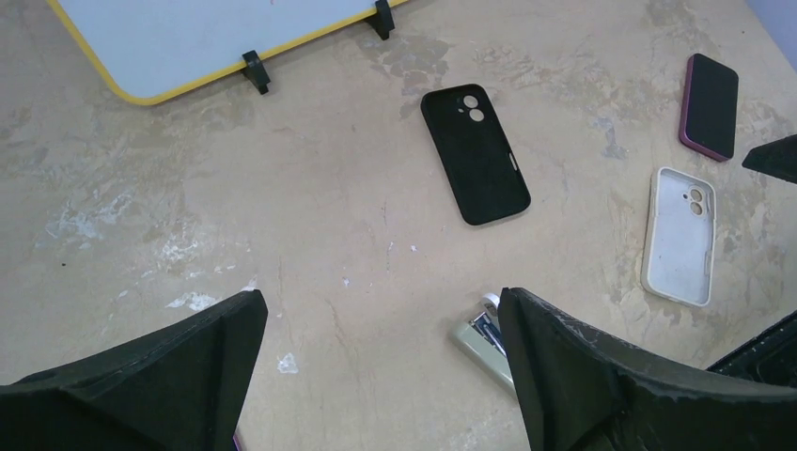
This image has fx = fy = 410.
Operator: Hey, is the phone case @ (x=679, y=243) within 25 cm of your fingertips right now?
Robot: No
